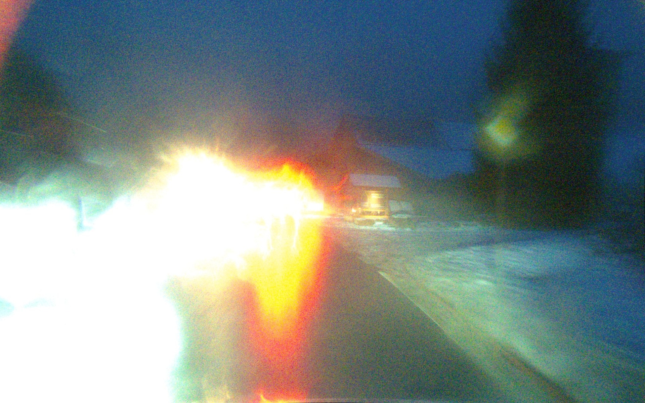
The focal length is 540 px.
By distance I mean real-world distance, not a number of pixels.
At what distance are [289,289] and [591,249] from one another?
1023 centimetres

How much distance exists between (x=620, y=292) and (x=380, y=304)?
5232 mm

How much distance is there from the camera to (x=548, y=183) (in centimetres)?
2562

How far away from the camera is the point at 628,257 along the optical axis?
45.2 feet

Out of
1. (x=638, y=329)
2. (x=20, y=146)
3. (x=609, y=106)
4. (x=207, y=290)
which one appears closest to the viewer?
(x=638, y=329)

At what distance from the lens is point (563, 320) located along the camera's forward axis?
20.2 ft

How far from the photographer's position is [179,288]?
910 centimetres

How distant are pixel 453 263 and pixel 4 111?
22.8m

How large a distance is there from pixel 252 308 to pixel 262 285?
2.12 m

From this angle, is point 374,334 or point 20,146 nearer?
point 374,334

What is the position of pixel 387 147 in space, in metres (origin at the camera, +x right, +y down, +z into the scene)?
(4.95, -4.03, 44.95)

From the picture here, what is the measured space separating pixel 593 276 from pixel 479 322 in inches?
303

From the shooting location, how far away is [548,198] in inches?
1008

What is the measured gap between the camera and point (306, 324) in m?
6.62

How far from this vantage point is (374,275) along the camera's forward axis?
10.7m

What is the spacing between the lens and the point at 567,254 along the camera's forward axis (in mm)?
15147

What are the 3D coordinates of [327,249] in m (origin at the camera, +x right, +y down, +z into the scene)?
(-0.02, 1.44, 16.10)

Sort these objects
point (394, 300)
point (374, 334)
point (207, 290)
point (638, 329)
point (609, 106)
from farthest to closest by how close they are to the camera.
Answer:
point (609, 106)
point (207, 290)
point (394, 300)
point (638, 329)
point (374, 334)

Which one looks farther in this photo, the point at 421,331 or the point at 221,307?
the point at 221,307

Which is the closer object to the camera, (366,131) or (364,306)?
(364,306)

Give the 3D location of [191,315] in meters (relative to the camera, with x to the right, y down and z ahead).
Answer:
(-1.76, 1.45, 7.02)

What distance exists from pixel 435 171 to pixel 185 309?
1177 inches

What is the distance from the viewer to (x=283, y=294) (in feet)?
27.8
